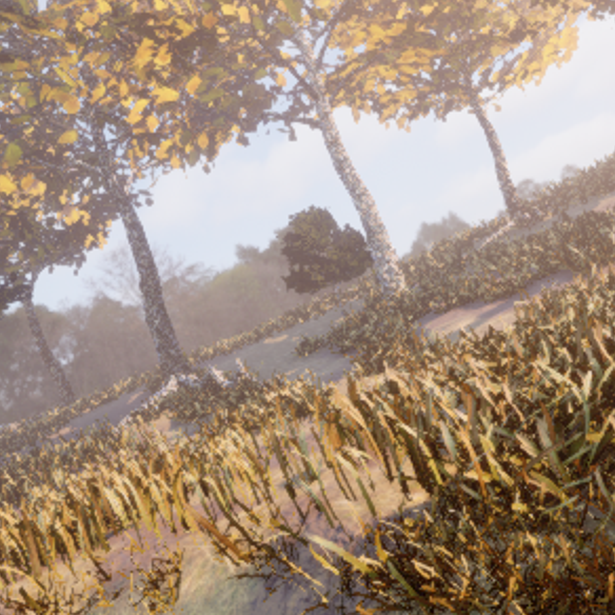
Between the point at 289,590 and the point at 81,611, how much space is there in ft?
11.4

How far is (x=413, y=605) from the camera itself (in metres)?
6.41

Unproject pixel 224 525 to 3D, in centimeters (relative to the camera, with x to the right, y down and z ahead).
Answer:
(-130, 327, 997)

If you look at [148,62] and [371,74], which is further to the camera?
[371,74]

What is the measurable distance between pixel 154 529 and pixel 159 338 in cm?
2799

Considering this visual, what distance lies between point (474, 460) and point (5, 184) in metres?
41.1

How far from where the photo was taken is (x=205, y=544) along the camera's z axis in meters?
9.57

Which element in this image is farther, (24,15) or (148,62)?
(148,62)

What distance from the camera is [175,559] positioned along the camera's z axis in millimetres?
9672

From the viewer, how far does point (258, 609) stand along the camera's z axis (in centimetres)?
825

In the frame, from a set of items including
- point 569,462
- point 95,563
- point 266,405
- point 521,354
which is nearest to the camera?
point 569,462

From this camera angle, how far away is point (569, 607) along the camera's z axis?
5339 mm

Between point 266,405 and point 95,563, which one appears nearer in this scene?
point 95,563

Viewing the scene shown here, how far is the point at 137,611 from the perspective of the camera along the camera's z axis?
30.2ft

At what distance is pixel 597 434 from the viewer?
741cm

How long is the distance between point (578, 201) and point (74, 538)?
3460 cm

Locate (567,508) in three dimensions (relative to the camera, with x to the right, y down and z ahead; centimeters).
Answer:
(251, 200, 706)

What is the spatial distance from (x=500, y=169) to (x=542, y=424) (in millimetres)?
36988

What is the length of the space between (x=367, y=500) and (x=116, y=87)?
104 feet

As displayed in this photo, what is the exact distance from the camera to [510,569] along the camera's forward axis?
6070 millimetres

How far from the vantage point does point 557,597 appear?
536 centimetres

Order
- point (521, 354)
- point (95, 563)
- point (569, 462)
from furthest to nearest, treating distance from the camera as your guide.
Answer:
point (521, 354), point (95, 563), point (569, 462)

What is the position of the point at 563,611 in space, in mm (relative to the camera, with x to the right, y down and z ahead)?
(1764, 2158, 5035)
